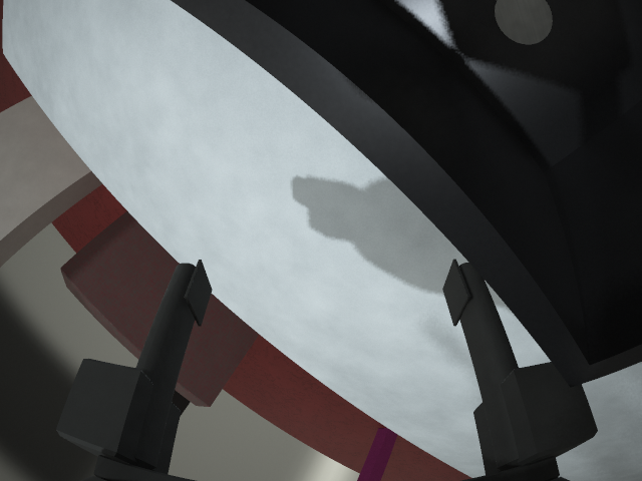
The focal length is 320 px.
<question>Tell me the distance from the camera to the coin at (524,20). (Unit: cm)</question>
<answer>7.3</answer>
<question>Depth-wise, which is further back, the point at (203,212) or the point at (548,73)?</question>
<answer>point at (203,212)</answer>
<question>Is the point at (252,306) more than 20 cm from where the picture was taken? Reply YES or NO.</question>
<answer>YES</answer>
